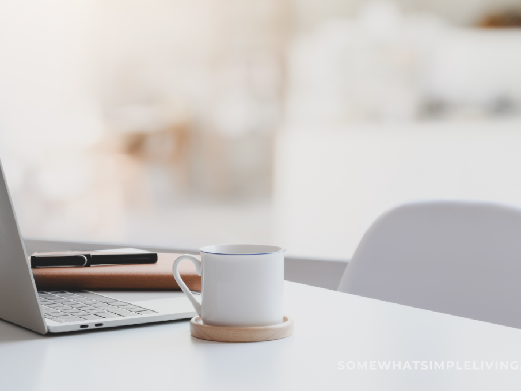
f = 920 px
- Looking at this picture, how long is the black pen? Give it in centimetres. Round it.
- 15 cm
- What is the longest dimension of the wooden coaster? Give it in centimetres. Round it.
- 9 cm
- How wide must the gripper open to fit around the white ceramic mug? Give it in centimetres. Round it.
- 7 cm
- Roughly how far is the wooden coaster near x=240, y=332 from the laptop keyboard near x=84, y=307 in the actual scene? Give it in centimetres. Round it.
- 20 cm
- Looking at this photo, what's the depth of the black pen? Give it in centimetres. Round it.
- 108 cm
